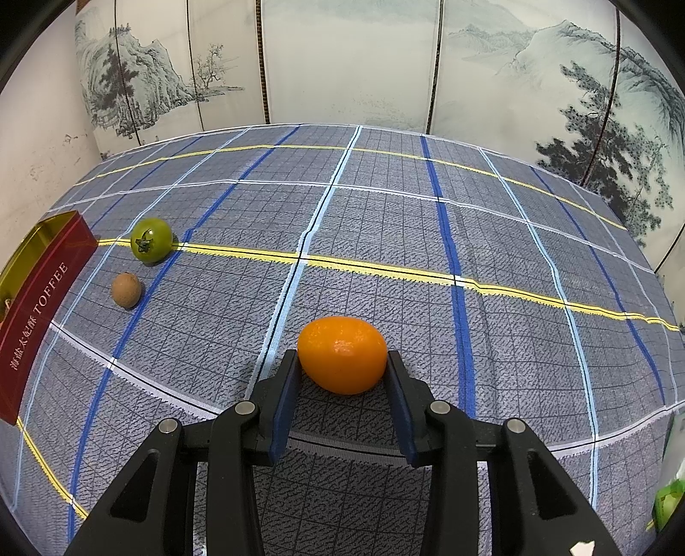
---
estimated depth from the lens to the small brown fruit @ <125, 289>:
13.6 centimetres.
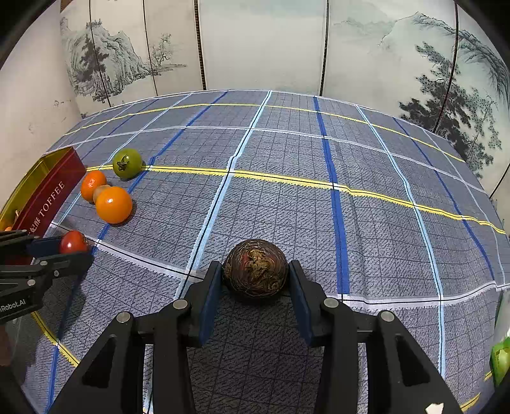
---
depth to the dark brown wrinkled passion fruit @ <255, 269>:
10.2 centimetres.
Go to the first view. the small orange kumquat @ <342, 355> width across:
3.7 centimetres.
